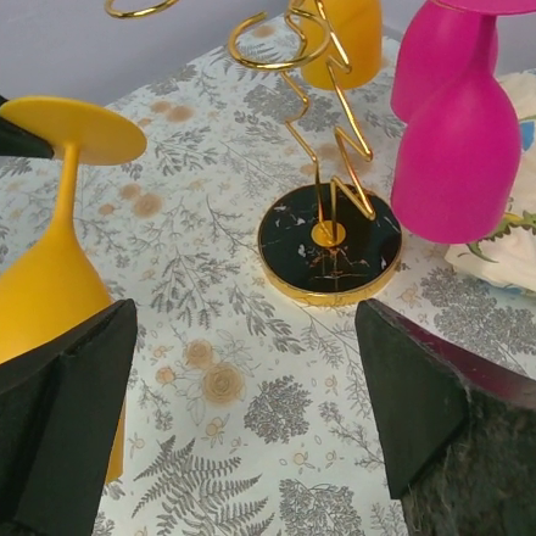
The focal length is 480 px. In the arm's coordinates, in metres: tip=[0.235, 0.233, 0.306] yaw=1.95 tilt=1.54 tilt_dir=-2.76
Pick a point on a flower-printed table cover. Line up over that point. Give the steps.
Flower-printed table cover: pixel (251, 433)
Spot straight below the gripper: (307, 500)
Error right in the image: about -0.045 m
Error up in the image: about 0.055 m
Image right, in the arm's axes = (cos(yaw), sin(yaw)) = (cos(1.95), sin(1.95)) = (-0.370, 0.929)
Image up, in the arm's axes = (-sin(yaw), cos(yaw)) = (-0.929, -0.370)
Move = error right * image right + error up * image up = -0.045 * (-0.370, 0.929) + 0.055 * (-0.929, -0.370) = (-0.034, -0.062) m
New position = tip + move = (0.235, 0.233) + (-0.034, -0.062) = (0.201, 0.171) m
Length of the move = sqrt((-0.034)^2 + (-0.062)^2) = 0.071 m
Lined up before the move (within 0.02 m)? 0.071 >= 0.02, so no
